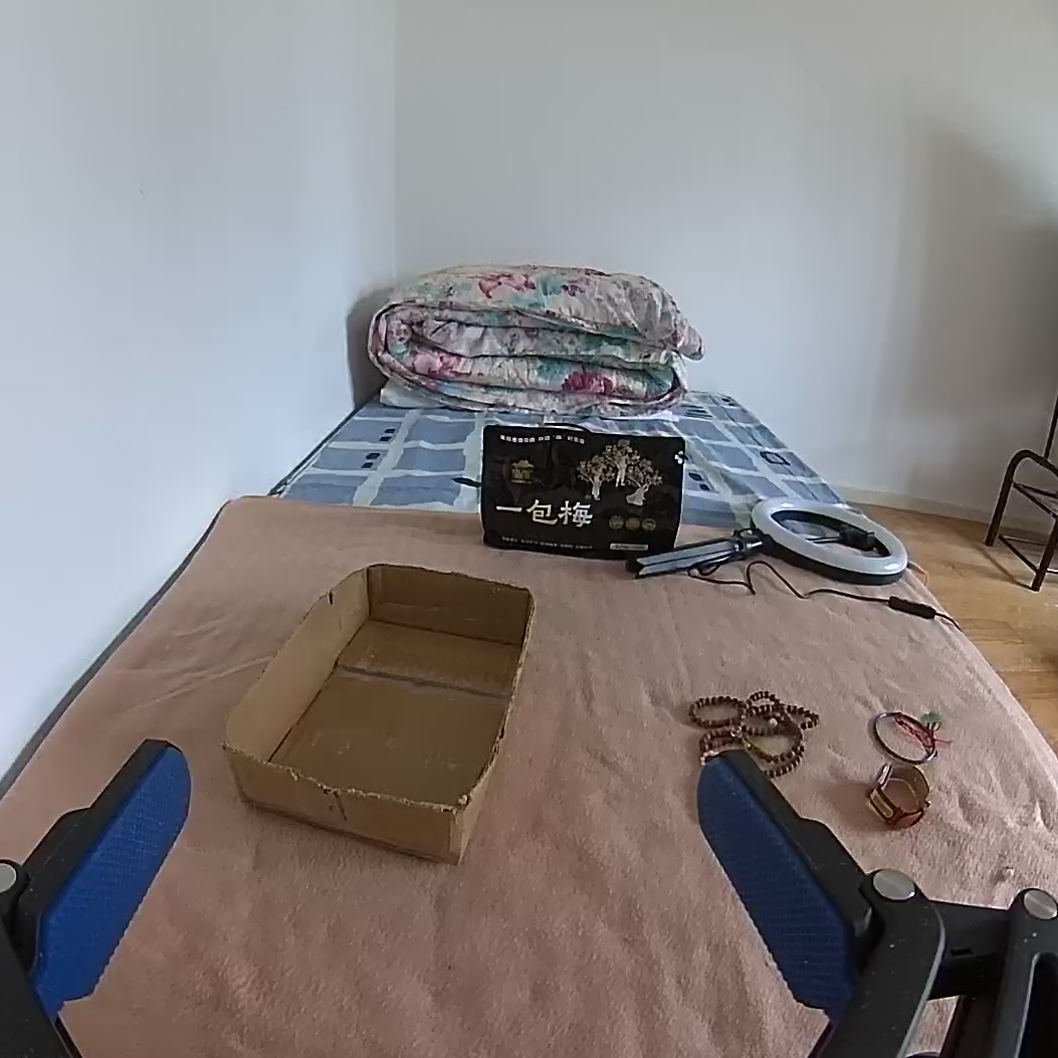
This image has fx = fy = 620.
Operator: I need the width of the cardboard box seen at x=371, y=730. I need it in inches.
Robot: 7.3 inches
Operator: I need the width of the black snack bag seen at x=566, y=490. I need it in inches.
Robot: 5.8 inches
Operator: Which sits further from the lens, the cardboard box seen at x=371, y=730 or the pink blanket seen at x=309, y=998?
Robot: the cardboard box
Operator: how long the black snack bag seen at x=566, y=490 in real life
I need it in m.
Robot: 0.236 metres
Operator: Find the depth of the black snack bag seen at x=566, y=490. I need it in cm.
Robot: 70.5 centimetres
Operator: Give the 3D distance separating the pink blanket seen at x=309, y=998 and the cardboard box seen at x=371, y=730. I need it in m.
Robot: 0.221 metres
